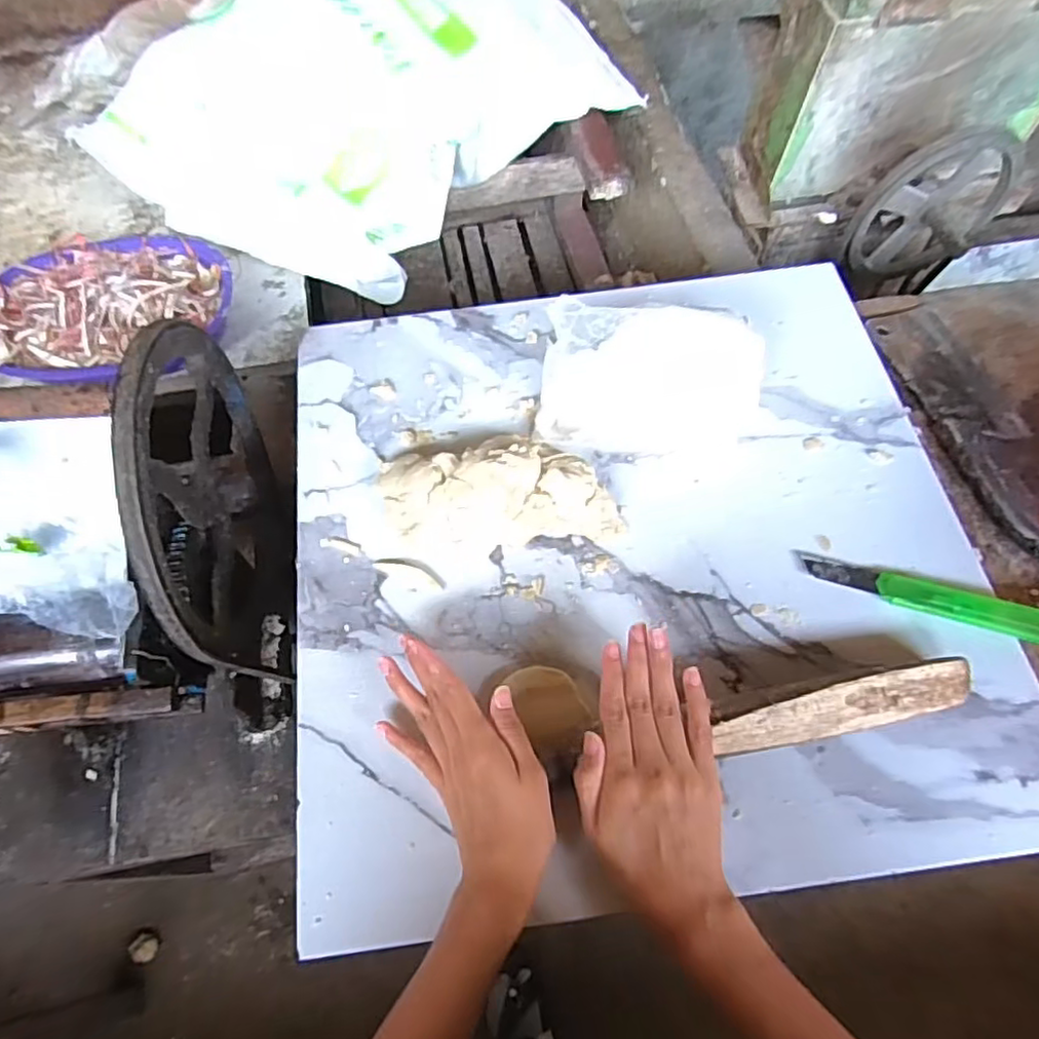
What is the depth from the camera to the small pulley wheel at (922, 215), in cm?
81.5
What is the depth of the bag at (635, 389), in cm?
49.8
